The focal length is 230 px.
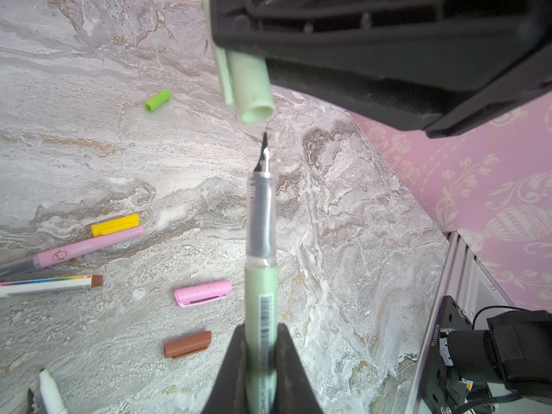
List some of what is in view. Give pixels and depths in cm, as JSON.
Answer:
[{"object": "matt sage plastic pen cap", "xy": [251, 86], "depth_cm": 7.5}, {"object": "smooth marble-patterned bench", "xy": [345, 223], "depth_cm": 41.0}]

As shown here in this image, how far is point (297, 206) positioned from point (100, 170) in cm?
25.9

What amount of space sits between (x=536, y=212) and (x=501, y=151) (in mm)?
139

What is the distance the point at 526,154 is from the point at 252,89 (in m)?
0.647

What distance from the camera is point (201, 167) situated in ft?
1.005

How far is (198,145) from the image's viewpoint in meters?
0.317

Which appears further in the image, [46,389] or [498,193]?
[498,193]

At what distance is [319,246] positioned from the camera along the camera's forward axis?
0.357m

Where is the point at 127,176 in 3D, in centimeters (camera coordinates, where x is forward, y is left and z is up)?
(25.2, 16.7, 3.3)

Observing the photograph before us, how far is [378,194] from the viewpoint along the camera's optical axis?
502 millimetres

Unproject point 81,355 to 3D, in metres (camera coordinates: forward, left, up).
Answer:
(0.179, 0.155, -0.111)

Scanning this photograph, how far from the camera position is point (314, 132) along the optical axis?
476mm

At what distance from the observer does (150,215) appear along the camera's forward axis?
0.248m

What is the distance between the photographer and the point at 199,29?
1.389 feet

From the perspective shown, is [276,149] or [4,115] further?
[276,149]

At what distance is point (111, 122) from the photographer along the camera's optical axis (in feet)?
0.871

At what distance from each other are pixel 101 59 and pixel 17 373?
32.8cm

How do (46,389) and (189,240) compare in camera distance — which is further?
(189,240)
